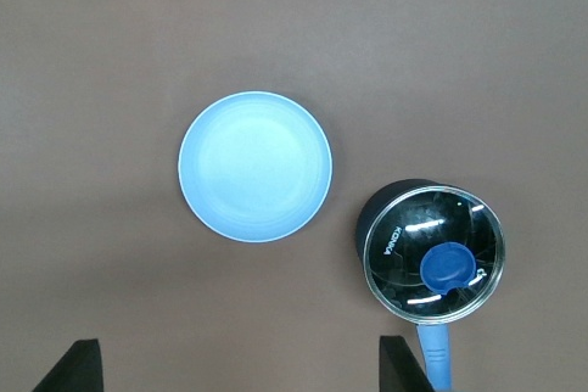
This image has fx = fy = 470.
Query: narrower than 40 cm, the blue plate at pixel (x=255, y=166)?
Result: Yes.
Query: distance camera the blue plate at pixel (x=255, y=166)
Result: 63.7 cm.
